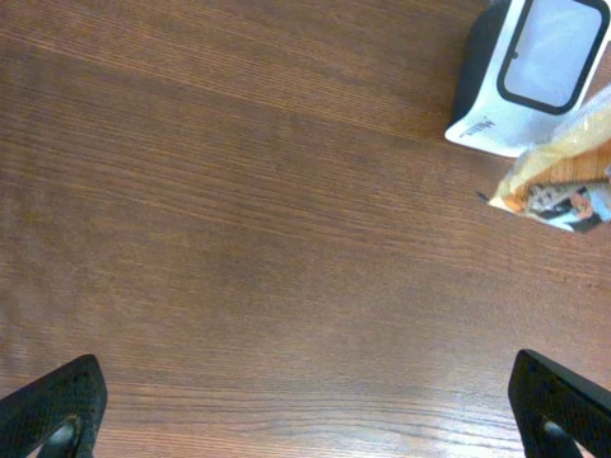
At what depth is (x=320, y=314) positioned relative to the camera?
0.36m

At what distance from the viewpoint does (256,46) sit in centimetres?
35.0

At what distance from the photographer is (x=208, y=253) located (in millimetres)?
342

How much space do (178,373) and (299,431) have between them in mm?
116

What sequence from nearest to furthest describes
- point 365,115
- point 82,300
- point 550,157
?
point 550,157 < point 82,300 < point 365,115

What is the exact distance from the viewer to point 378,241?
37.1 cm

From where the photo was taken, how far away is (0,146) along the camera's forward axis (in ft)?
1.03

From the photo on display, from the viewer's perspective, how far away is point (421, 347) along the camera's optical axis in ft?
1.24

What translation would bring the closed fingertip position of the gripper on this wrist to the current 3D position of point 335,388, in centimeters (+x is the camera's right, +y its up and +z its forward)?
(2.6, -10.7, 26.7)

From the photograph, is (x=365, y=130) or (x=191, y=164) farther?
(x=365, y=130)

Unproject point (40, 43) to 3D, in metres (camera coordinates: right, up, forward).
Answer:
(-0.205, 0.143, 0.318)

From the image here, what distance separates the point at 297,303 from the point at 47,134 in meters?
0.24

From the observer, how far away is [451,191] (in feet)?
1.26

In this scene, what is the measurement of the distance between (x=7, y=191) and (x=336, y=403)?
317 millimetres

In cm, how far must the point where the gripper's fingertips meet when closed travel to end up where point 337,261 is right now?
27.0

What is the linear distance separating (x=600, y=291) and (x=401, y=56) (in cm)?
31.2

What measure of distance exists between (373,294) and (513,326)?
0.488 feet

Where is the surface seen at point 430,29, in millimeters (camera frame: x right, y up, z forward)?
(117, 185, 380)

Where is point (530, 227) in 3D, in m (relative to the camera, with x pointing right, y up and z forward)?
(0.221, 0.002, 0.401)

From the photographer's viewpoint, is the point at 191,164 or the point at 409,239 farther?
the point at 409,239

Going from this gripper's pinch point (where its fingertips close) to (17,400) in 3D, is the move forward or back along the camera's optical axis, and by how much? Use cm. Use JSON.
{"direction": "back", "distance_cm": 2.4}

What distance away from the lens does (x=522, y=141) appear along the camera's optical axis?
35.3 cm

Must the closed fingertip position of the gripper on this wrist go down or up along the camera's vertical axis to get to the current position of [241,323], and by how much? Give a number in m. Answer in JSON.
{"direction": "down", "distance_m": 0.046}

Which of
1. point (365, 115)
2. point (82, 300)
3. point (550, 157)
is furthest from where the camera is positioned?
point (365, 115)

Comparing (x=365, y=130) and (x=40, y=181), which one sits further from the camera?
(x=365, y=130)

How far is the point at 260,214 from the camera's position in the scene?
35.1 centimetres

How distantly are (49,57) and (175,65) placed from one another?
0.308 feet
